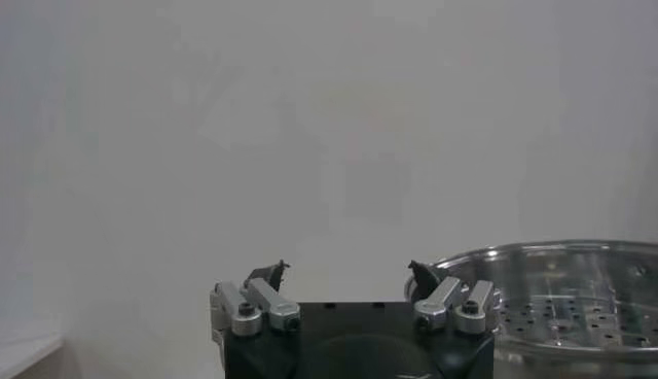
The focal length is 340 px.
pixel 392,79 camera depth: 66 cm
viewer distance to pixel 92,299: 65 cm
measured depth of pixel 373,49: 65 cm
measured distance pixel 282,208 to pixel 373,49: 35 cm
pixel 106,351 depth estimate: 66 cm
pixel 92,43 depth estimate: 61 cm
